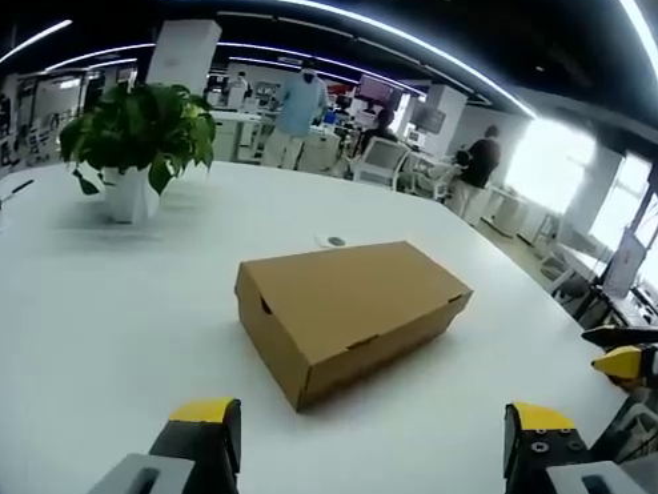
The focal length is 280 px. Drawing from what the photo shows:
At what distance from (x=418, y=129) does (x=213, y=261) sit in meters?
3.59

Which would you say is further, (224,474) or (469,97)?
(469,97)

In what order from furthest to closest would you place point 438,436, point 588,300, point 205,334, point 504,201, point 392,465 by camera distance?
point 504,201, point 588,300, point 205,334, point 438,436, point 392,465

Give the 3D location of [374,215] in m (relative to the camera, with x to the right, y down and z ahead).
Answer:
(0.140, -0.100, 0.859)

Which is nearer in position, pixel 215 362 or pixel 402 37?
pixel 215 362

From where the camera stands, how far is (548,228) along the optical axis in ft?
11.17

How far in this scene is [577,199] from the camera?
3.03 metres

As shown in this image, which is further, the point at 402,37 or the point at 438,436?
the point at 402,37

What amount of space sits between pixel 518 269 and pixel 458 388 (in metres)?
0.69

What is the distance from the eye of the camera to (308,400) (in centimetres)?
25.8

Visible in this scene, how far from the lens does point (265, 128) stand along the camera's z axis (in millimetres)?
2782

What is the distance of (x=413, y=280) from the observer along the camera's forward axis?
368 mm

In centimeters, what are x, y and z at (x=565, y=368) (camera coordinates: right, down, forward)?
(48.0, 24.3, 38.4)

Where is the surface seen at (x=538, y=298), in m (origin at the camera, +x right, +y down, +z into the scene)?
(0.606, 0.141, 0.641)

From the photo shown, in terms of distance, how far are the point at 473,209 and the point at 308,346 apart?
3.69 meters

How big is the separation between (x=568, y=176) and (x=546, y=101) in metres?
1.32

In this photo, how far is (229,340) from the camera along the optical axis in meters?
0.32

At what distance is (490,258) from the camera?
2.636ft

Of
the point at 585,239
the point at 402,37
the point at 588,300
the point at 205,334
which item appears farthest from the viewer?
the point at 402,37

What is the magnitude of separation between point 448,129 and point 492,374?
5.51 meters

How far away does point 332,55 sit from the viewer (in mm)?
4981

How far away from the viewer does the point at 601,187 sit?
264.8cm

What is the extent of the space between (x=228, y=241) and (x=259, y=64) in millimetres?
6442
